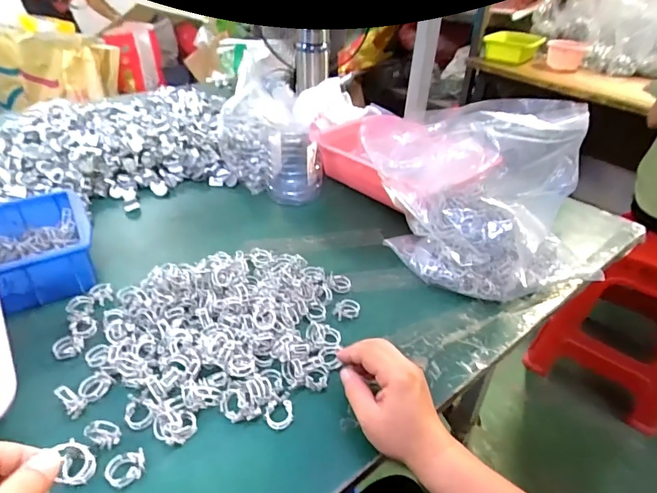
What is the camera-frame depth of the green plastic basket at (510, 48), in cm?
168.5
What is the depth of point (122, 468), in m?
0.360
